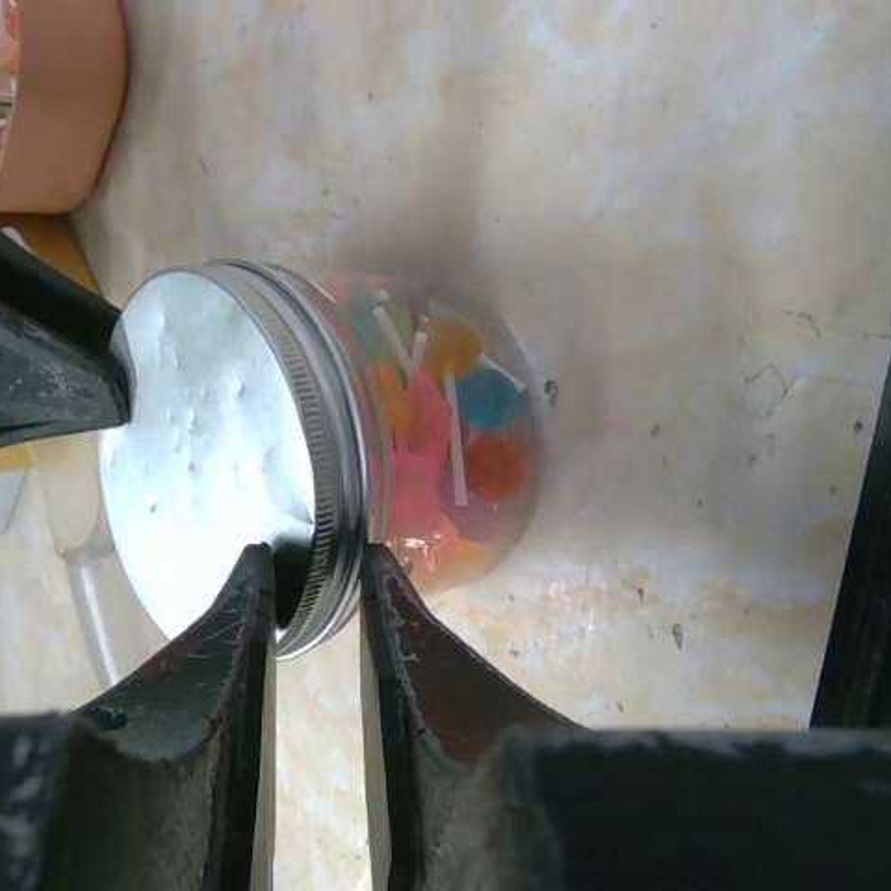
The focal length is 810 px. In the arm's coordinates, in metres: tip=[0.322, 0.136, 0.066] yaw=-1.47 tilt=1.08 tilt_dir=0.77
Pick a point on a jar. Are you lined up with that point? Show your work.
Jar: pixel (331, 435)
Where the gripper would land if lowered straight down: (471, 533)
Gap right in the picture ≈ 0.007 m (as if seen from straight overhead; perspective puts the point's pixel left of the landing spot)
Gap up in the picture ≈ 0.024 m
Picture right, in the arm's axes = (cos(yaw), sin(yaw)) = (cos(-1.47), sin(-1.47)) = (0.101, -0.995)
Picture up, in the arm's axes = (-sin(yaw), cos(yaw)) = (0.995, 0.101)
Move = gap right × picture right + gap up × picture up = 0.007 × (0.101, -0.995) + 0.024 × (0.995, 0.101) = (0.025, -0.005) m
Goal = tip + move = (0.322, 0.136) + (0.025, -0.005) = (0.347, 0.131) m
Length of the move = √(0.025² + (-0.005)²) = 0.025 m
Lined up (within 0.02 m)? 0.025 ≥ 0.02, so no
